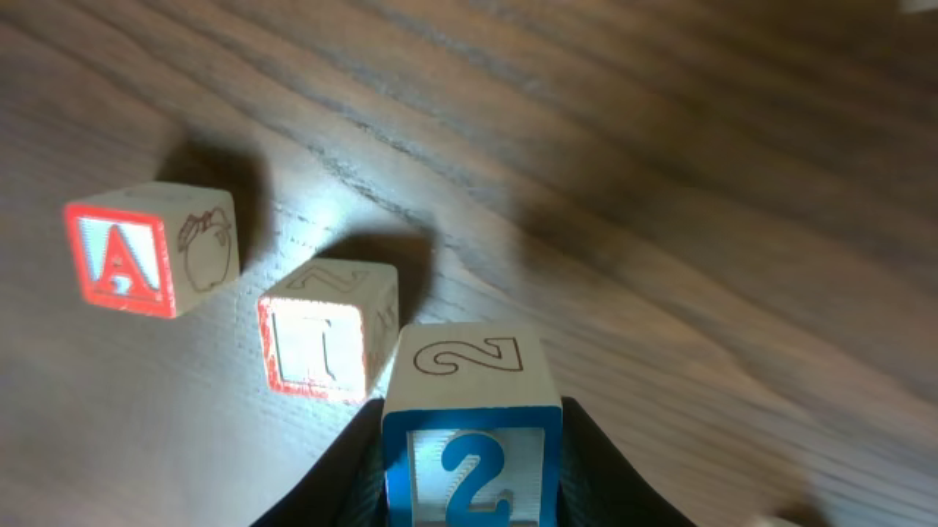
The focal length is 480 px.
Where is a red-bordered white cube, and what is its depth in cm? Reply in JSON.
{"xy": [327, 309], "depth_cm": 12.2}
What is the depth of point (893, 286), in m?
0.126
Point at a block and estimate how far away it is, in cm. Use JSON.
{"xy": [474, 410], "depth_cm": 7.7}
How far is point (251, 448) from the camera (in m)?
0.188
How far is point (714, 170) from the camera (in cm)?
12.4
